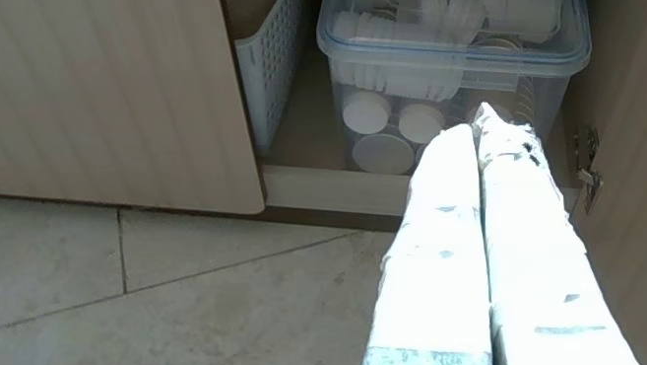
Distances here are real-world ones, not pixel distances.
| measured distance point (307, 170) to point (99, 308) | 0.310 m |
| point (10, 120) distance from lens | 0.784 m |
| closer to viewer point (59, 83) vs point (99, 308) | point (59, 83) |
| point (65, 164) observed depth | 0.839 m |
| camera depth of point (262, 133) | 0.853 m |
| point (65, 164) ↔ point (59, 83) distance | 0.149 m |
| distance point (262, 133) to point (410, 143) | 0.196 m |
